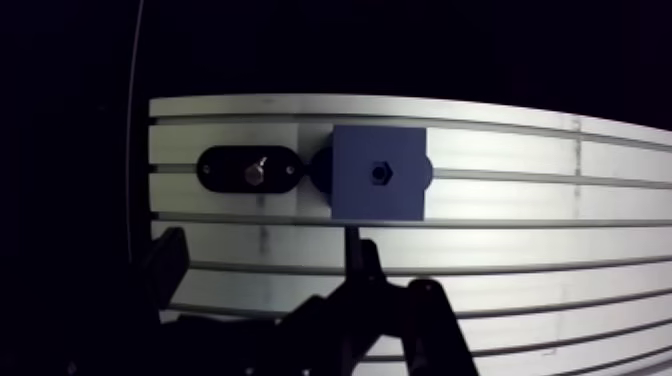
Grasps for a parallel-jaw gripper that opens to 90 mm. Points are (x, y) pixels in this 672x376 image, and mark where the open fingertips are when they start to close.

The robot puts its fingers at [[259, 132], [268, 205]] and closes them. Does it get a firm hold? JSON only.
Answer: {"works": true}

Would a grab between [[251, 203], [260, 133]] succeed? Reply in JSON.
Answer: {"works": true}

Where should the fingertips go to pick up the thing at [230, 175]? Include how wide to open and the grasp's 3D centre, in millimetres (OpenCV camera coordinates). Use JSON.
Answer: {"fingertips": [[248, 135], [250, 203]], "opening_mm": 66, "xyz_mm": [-80, -28, 366]}

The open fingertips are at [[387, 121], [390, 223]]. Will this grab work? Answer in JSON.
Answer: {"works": true}

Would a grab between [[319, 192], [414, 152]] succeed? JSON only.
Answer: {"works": false, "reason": "finger_hits_object"}

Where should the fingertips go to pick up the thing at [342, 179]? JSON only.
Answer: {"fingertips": [[366, 122], [389, 223]]}

